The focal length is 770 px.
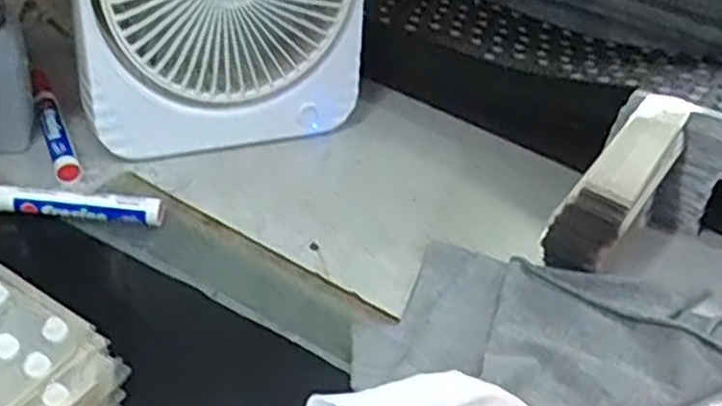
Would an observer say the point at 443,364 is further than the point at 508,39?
No

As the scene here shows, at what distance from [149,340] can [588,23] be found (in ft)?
1.758

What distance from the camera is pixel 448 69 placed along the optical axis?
62.0 cm

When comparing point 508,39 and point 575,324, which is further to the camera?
point 508,39

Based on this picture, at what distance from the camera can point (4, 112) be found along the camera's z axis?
0.508 m

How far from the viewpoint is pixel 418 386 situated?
1.121 ft

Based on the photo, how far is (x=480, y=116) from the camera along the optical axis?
62.4 cm

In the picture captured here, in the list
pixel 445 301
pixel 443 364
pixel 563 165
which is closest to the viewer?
pixel 443 364

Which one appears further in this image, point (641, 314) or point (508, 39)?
point (508, 39)

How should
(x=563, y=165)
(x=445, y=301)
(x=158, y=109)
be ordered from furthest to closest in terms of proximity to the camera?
1. (x=563, y=165)
2. (x=158, y=109)
3. (x=445, y=301)

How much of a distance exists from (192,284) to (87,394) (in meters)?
0.106

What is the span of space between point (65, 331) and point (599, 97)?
39.1 cm

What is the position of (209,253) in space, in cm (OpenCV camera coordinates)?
(-9.0, 3.0, 45.5)

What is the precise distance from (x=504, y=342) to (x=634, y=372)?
72 mm

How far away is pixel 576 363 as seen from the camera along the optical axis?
39.4 centimetres

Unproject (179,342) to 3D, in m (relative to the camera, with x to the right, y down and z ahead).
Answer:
(-0.092, 0.071, 0.387)

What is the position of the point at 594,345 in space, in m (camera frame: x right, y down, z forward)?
(0.124, 0.076, 0.414)

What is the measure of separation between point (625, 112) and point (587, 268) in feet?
0.400

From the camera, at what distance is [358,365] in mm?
393

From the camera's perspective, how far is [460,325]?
1.394 feet

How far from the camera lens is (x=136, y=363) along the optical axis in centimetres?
37.2

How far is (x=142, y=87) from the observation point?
1.651ft

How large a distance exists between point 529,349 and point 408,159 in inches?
8.69
